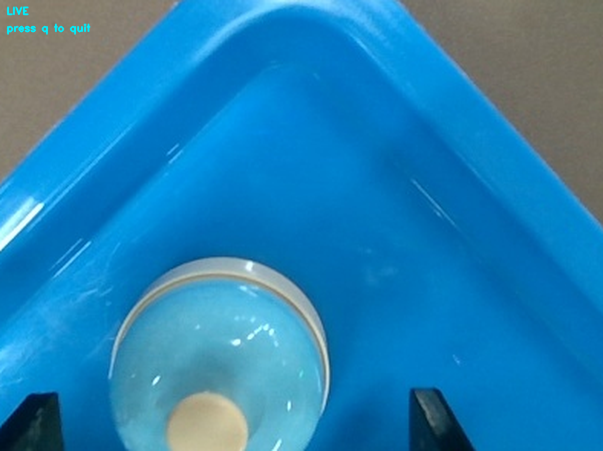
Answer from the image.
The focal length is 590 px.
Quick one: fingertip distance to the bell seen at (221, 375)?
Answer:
19mm
